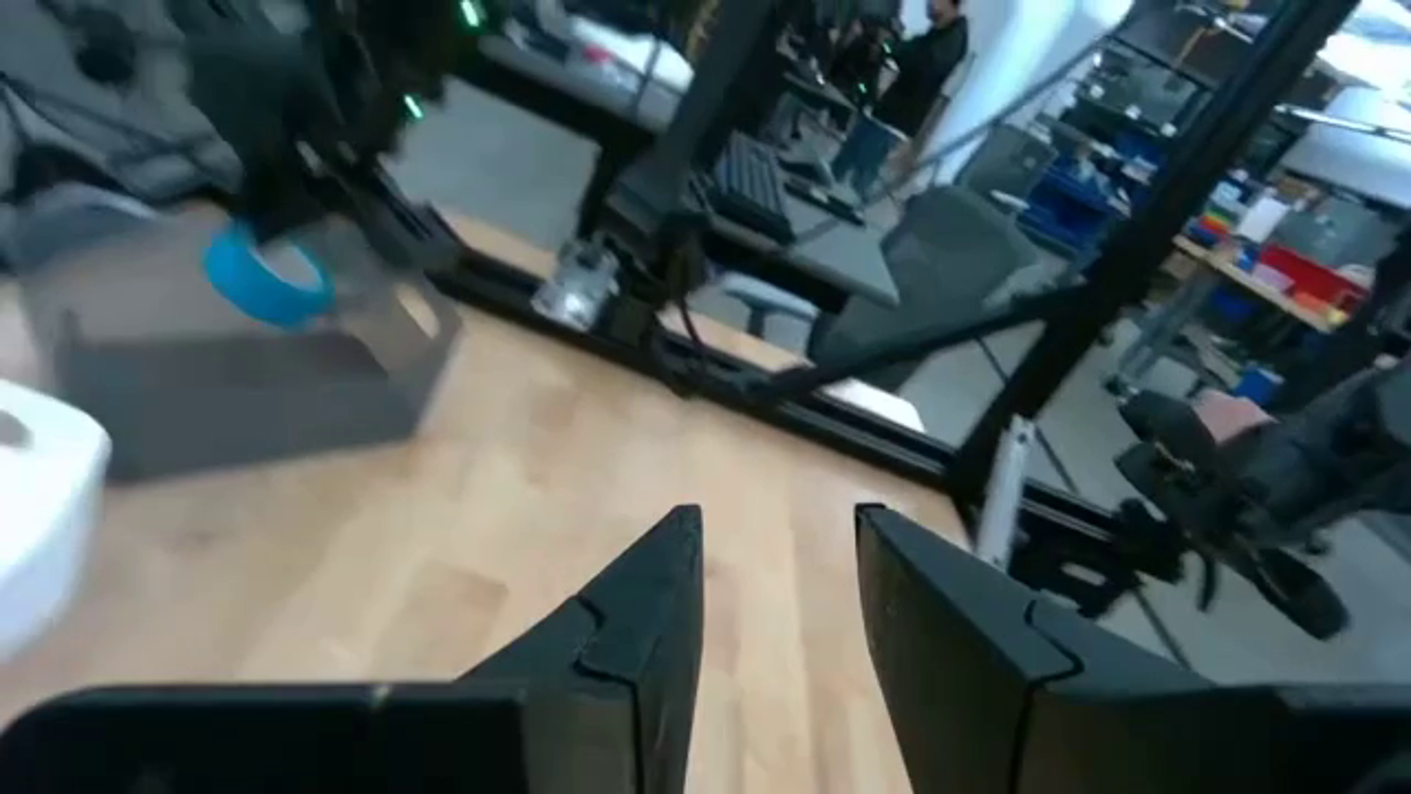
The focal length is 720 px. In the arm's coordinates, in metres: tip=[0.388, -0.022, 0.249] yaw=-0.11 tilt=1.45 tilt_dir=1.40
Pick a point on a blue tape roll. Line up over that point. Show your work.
Blue tape roll: at (228, 261)
Spot straight below the gripper: below the picture
Offset right in the picture: about -0.245 m
Offset up in the picture: about 0.309 m
Picture right, in the arm's axes = (cos(yaw), sin(yaw)) = (cos(-0.11), sin(-0.11)) = (0.994, -0.110)
Picture up, in the arm's axes = (-sin(yaw), cos(yaw)) = (0.110, 0.994)
Move = offset right * picture right + offset up * picture up = -0.245 * (0.994, -0.110) + 0.309 * (0.110, 0.994) = (-0.210, 0.334) m
New position = tip + move = (0.388, -0.022) + (-0.210, 0.334) = (0.178, 0.312) m
Length of the move = sqrt((-0.210)^2 + 0.334^2) = 0.395 m
Lined up before moving (within 0.02 m)? 0.395 >= 0.02, so no
